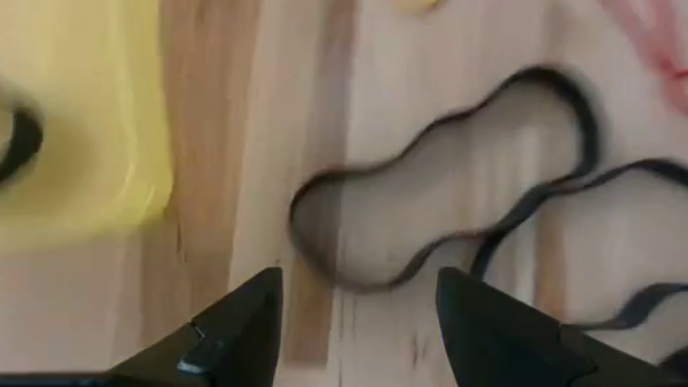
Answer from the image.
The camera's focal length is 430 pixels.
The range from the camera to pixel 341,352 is 18 cm.
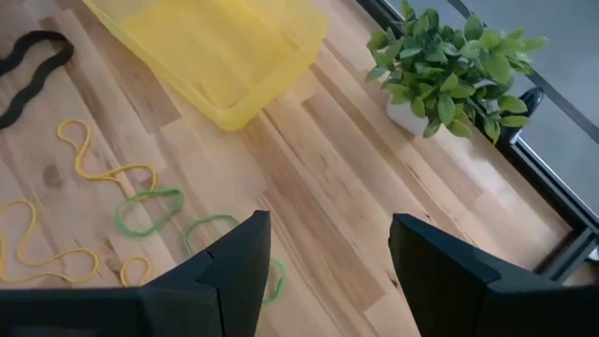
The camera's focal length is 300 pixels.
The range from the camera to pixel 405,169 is 38 cm.
